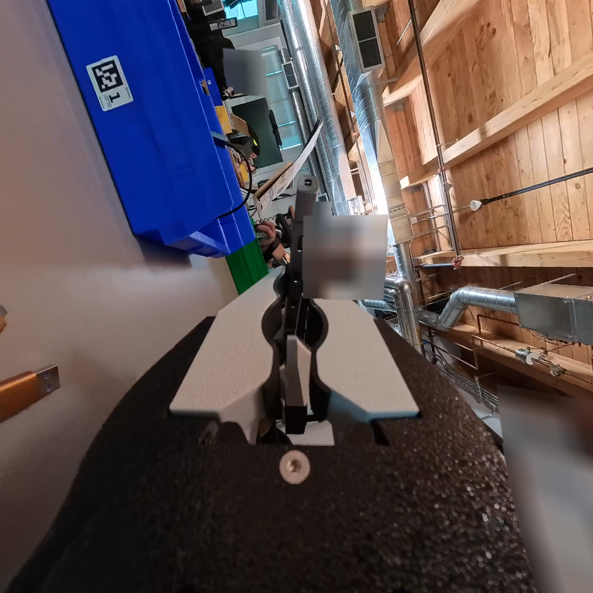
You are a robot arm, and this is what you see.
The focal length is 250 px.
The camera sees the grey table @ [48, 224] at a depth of 6 inches.
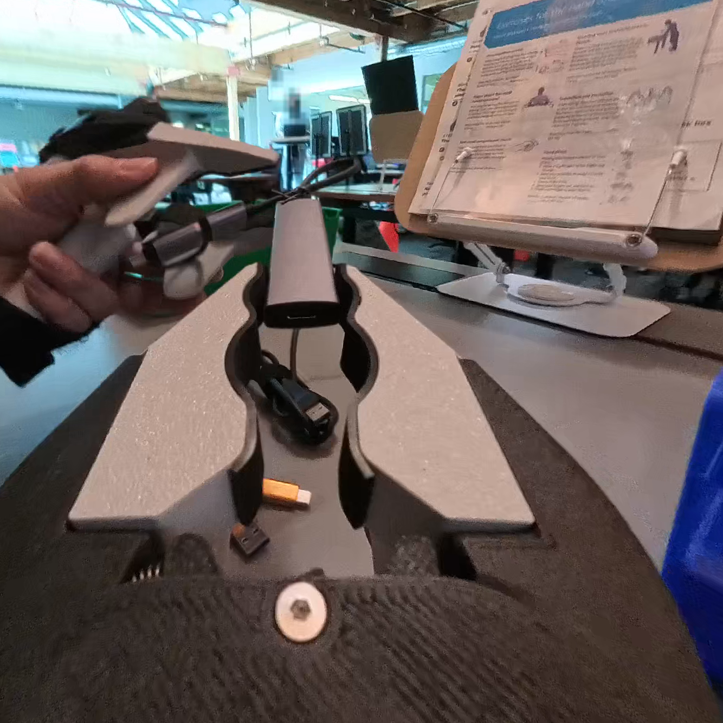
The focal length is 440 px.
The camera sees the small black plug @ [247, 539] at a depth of 8 inches.
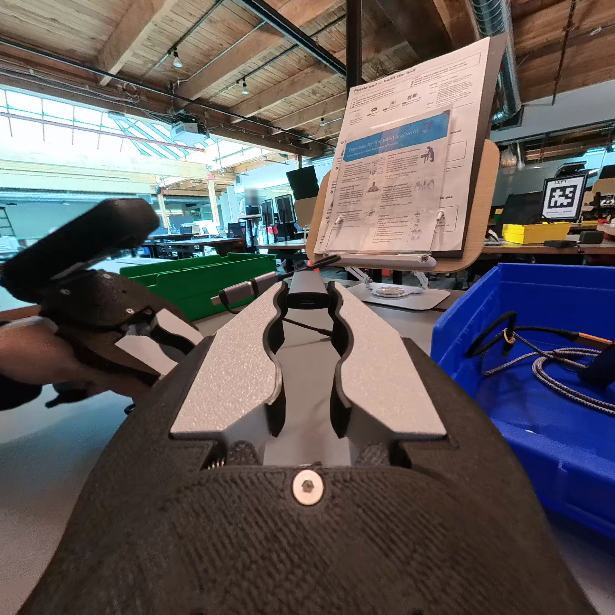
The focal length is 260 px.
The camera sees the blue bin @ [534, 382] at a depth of 10 inches.
